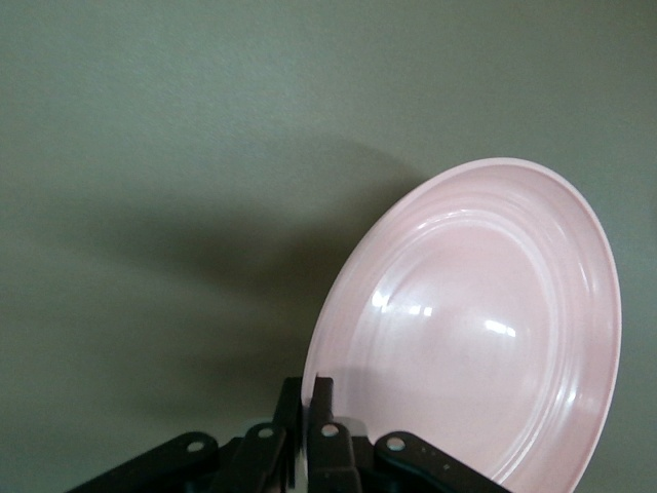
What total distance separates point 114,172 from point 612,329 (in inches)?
10.62

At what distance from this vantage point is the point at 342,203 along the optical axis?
23.9 centimetres

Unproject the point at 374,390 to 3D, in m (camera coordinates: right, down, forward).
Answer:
(0.018, 0.059, 0.169)

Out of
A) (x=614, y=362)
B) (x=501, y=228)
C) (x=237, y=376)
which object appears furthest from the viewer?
(x=237, y=376)

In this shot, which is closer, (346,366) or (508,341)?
(346,366)

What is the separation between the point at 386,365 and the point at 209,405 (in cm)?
13.4

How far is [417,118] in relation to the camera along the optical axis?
23.7 cm

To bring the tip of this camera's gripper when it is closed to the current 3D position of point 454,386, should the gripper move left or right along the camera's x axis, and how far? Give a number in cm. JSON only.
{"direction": "right", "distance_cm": 6.8}

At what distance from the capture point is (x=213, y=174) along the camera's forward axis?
21.9 cm

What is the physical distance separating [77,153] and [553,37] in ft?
0.933

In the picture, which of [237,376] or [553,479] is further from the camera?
[237,376]

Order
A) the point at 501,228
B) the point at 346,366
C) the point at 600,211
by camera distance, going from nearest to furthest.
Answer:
the point at 346,366, the point at 501,228, the point at 600,211

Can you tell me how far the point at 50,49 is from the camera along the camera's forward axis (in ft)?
0.627

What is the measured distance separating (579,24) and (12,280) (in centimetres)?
36.3

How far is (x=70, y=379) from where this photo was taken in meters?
0.226

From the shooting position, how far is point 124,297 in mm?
223

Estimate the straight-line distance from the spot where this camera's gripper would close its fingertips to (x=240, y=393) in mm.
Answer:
102

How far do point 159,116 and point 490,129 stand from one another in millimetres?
195

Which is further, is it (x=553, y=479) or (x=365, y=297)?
(x=553, y=479)

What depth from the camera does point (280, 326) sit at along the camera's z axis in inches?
9.70

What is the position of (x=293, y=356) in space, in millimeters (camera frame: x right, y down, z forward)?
(-25, 67, 253)

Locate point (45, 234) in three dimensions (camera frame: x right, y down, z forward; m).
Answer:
(-0.151, -0.009, 0.208)

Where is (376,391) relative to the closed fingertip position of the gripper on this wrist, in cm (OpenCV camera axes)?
(2.9, -0.2, 0.5)

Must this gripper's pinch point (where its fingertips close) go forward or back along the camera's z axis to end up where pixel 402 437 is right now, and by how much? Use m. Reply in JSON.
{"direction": "back", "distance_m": 0.053}

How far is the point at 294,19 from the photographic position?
0.694 ft

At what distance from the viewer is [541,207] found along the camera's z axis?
0.178 m

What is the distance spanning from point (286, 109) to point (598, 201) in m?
0.225
